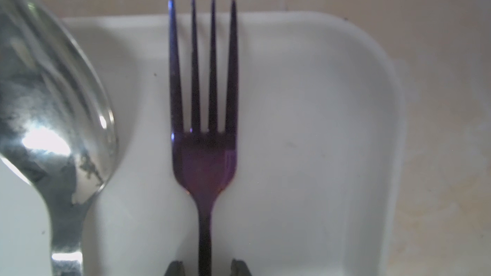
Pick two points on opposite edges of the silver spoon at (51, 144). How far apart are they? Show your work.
Physical span ≈ 3.8 cm
Edge pixels: (6, 164), (114, 118)
Span in the image = √((114 - 6)² + (164 - 118)²) = 117 px
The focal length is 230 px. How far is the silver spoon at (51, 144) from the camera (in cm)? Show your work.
Depth = focal length × physical span / span in the image = 230 × 3.8 / 117 = 7.5 cm
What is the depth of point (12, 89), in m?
0.071
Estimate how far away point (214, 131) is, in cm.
8.1
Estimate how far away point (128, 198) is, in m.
0.085
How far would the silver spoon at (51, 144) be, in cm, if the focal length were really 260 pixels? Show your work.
Depth = focal length × physical span / span in the image = 260 × 3.8 / 117 = 8.4 cm
